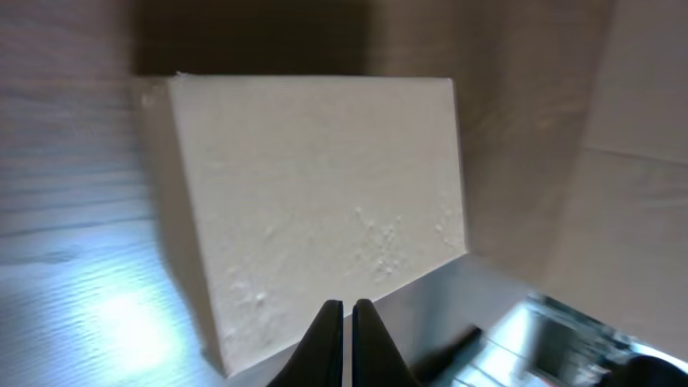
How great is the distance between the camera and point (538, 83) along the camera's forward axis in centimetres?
56.7

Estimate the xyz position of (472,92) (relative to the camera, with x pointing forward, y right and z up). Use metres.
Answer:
(0.453, 0.165, 0.132)

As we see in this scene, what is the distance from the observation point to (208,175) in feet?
0.513

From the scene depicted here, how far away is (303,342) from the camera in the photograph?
0.228 feet

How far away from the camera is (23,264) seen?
0.206m

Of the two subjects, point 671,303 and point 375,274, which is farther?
point 671,303

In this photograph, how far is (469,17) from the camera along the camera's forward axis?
0.404 m

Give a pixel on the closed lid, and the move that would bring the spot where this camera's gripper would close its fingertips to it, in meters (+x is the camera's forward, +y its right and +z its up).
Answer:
[313, 204], offset (0.103, -0.017, 0.028)

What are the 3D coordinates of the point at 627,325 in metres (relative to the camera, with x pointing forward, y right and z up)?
(0.791, 0.644, -0.300)

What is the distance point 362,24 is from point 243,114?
0.201 m

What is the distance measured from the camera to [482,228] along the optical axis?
1.936 ft

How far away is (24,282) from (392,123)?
0.811ft

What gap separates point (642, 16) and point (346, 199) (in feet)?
2.597

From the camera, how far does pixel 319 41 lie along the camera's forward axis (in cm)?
28.8

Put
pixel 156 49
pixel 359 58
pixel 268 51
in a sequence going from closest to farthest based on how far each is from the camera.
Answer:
pixel 156 49 → pixel 268 51 → pixel 359 58

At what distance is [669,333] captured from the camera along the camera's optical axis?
744mm

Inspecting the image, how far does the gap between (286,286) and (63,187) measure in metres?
0.150
